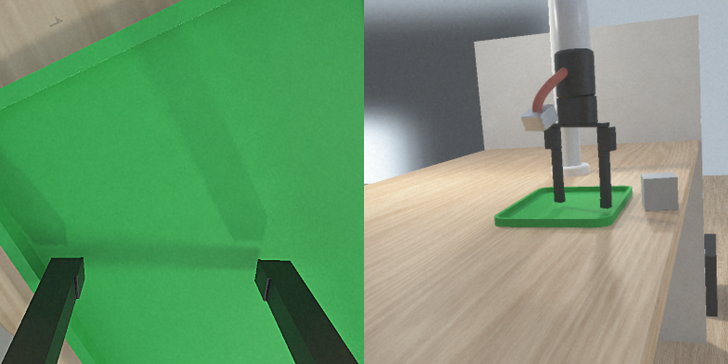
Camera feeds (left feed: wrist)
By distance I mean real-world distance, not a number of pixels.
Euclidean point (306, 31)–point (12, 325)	18.9cm
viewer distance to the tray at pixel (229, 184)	15.1cm
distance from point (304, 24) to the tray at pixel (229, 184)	6.5cm
